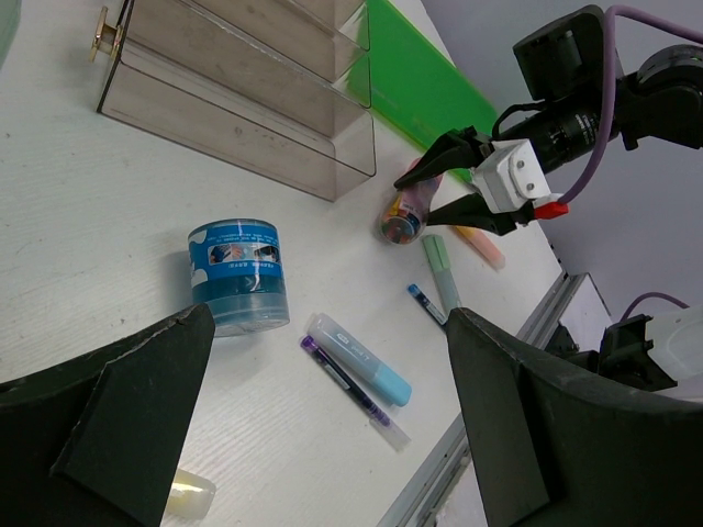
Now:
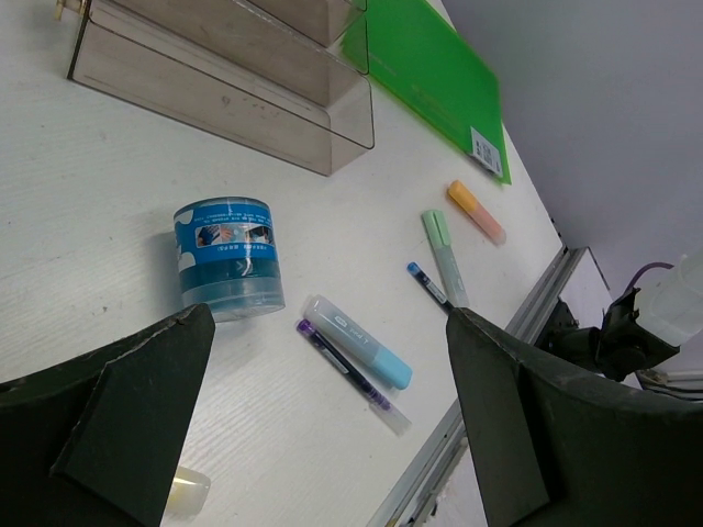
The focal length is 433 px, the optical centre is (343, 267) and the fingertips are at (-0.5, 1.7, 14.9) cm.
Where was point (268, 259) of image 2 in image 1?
[275, 277]
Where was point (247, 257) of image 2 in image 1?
[255, 274]
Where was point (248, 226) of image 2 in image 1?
[257, 246]
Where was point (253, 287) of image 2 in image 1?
[260, 302]
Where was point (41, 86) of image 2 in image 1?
[73, 118]
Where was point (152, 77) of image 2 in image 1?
[172, 110]
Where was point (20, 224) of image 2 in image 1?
[49, 241]
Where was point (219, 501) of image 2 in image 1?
[223, 508]
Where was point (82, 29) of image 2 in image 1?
[114, 69]
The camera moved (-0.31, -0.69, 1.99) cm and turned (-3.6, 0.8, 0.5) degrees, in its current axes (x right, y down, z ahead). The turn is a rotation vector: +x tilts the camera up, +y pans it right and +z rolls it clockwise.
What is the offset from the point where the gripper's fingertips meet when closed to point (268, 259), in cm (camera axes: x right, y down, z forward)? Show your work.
Same point in image 1: (275, 277)
Lens distortion: small
Without the rotation = (275, 277) rotated by (3.6, -0.8, -0.5) degrees = (269, 250)
Disparity in y = 250 - 259 = -9 px, too small to triangulate
Depth by eye ~ 27.5 cm
Right of the camera = (x - centre x) * depth / focal length = (268 - 343) * 27.5 / 433 = -4.8 cm
Down from the camera = (y - centre y) * depth / focal length = (259 - 267) * 27.5 / 433 = -0.5 cm
Offset = (right, down, depth) - fingertips = (-4.8, -0.5, 27.5) - (-0.5, 1.7, 14.9) = (-4.3, -2.2, 12.6) cm
Between the fingers? no
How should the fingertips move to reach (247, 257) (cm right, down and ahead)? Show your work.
Same point in image 1: (255, 274)
Lens distortion: small
Without the rotation = (255, 274) rotated by (3.6, -0.8, -0.5) degrees = (249, 248)
Disparity in y = 248 - 257 = -9 px, too small to triangulate
Depth by eye ~ 26.4 cm
Right of the camera = (x - centre x) * depth / focal length = (247 - 343) * 26.4 / 433 = -5.9 cm
Down from the camera = (y - centre y) * depth / focal length = (257 - 267) * 26.4 / 433 = -0.6 cm
Offset = (right, down, depth) - fingertips = (-5.9, -0.6, 26.4) - (-0.5, 1.7, 14.9) = (-5.4, -2.3, 11.5) cm
Between the fingers? no
